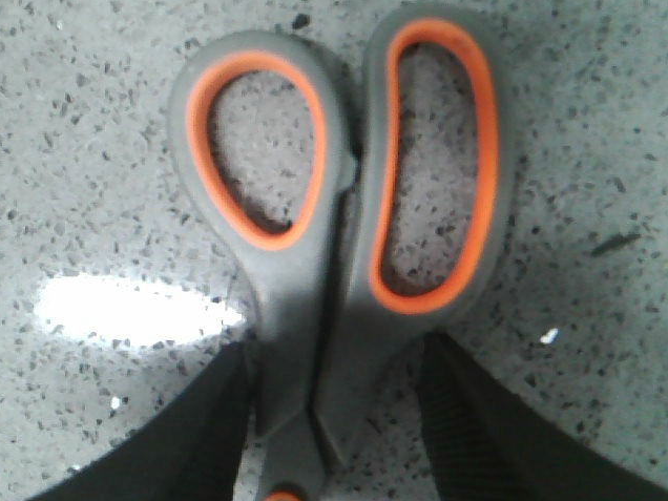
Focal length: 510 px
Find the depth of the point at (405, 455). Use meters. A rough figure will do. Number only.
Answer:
0.13
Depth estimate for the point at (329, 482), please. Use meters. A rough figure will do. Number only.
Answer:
0.13
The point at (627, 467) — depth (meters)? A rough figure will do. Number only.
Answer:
0.13
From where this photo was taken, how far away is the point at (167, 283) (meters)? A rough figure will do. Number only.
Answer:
0.13
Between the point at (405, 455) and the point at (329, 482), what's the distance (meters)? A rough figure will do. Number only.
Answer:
0.02
